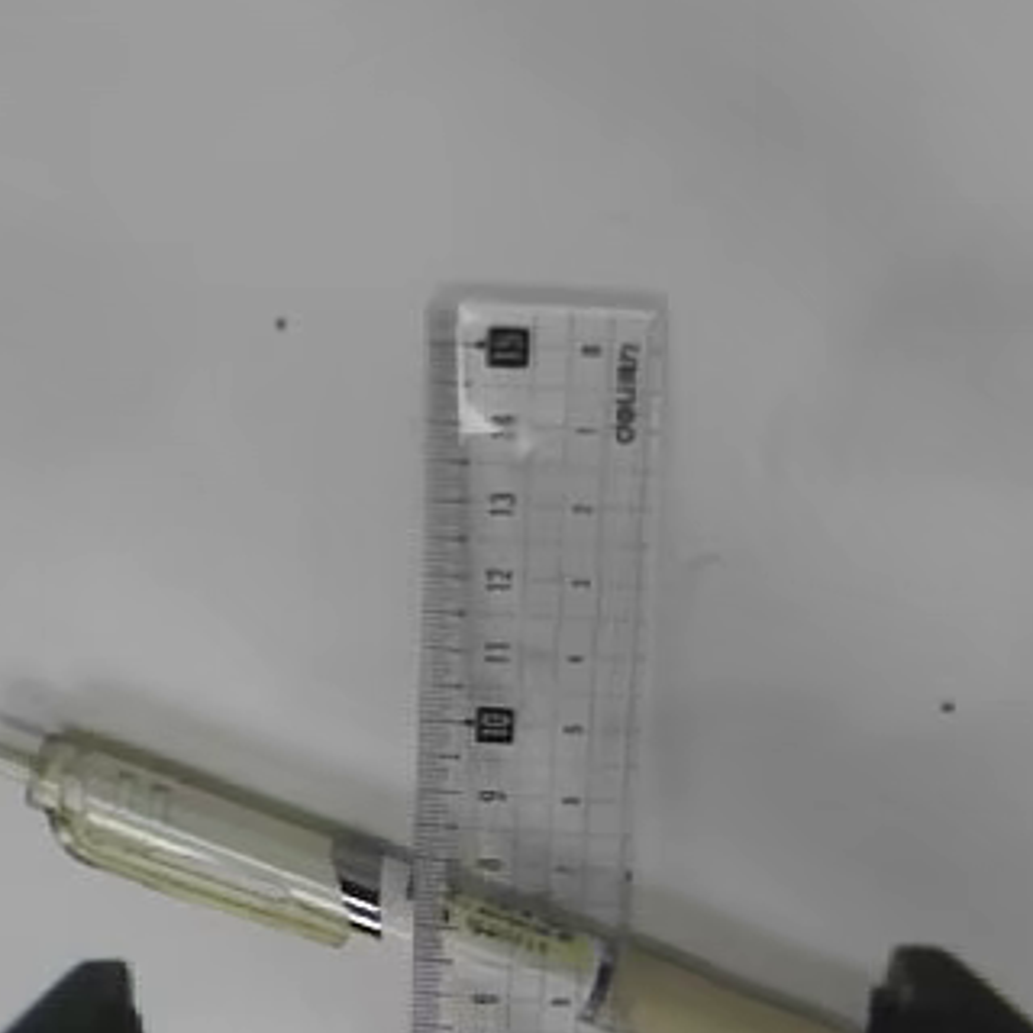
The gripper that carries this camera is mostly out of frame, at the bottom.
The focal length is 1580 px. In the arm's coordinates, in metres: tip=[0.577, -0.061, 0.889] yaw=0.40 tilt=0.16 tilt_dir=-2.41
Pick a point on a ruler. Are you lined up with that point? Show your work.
Ruler: at (543, 440)
Spot straight below the gripper: (596, 520)
Gap right in the image ≈ -0.008 m
Gap up in the image ≈ 0.010 m
Image right, in the arm's axes = (cos(yaw), sin(yaw)) = (cos(0.40), sin(0.40)) = (0.921, 0.389)
Image up, in the arm's axes = (-sin(yaw), cos(yaw)) = (-0.389, 0.921)
Move = gap right · image right + gap up · image up = -0.008 · (0.921, 0.389) + 0.010 · (-0.389, 0.921) = (-0.011, 0.006) m
New position = tip + move = (0.577, -0.061) + (-0.011, 0.006) = (0.566, -0.055) m
Distance to move = √((-0.011)² + 0.006²) = 0.013 m
Lined up (within 0.02 m)? 0.013 < 0.02, so yes
